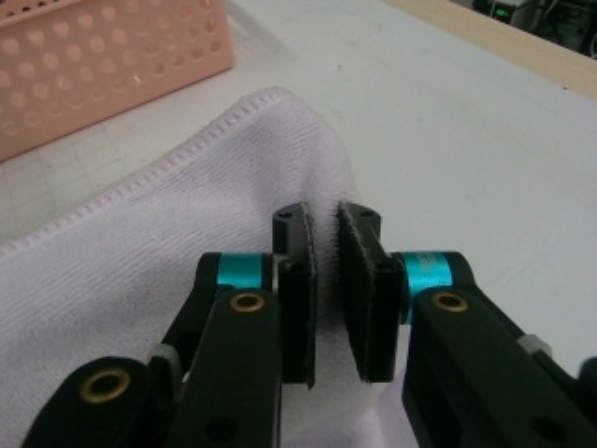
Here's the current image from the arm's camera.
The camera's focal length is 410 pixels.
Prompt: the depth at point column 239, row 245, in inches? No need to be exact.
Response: 5

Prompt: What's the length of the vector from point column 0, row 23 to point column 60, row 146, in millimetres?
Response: 81

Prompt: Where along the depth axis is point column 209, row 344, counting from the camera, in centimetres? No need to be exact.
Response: 6

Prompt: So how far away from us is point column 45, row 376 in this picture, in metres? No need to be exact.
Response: 0.12

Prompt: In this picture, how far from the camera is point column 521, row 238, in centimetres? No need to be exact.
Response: 20

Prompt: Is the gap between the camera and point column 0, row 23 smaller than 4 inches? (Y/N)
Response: N

